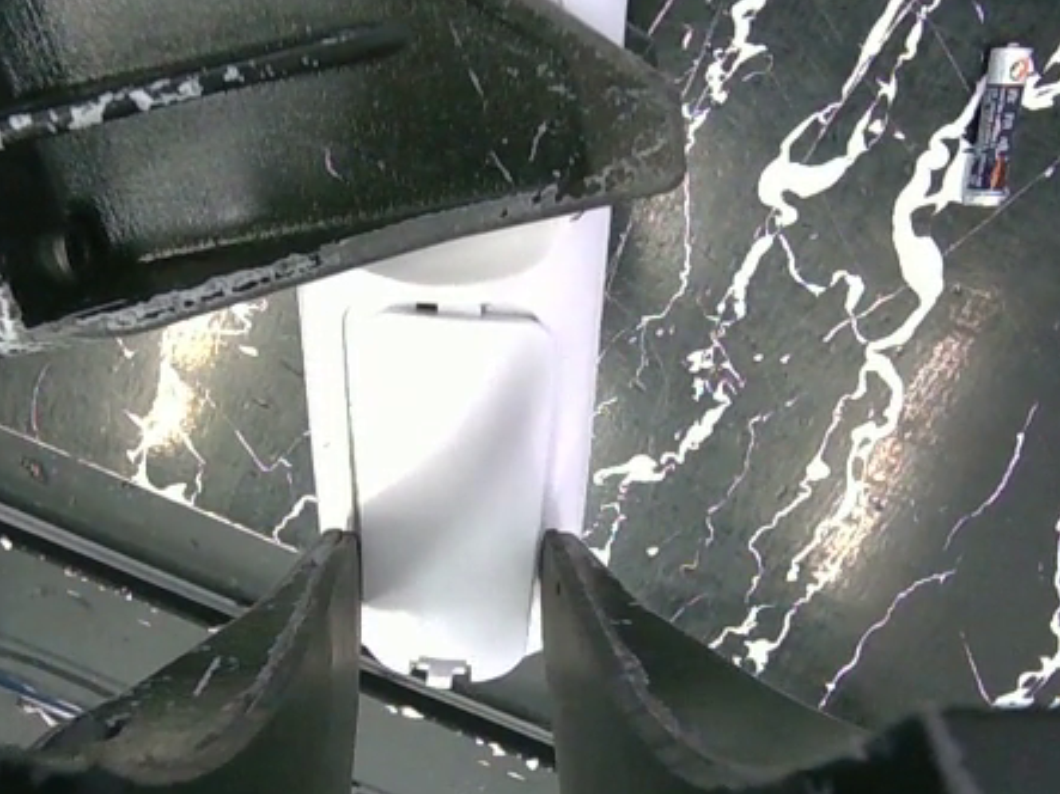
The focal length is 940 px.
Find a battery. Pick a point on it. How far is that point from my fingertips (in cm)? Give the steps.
Where the fingertips would meet: at (452, 558), depth ≈ 14.9 cm
Battery: at (1010, 65), depth ≈ 25.2 cm
Forward = object depth - fingertip depth = 25.2 - 14.9 = 10.3 cm
Right of the fingertips ≈ 15.0 cm
Down from the fingertips ≈ -12.0 cm
Straight-line distance = √(forward² + right² + down²) = √(10.3² + 15.0² + (-12.0)²) = 21.8 cm
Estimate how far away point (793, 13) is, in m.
0.261
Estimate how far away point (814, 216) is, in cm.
27.8
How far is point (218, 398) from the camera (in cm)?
31.9
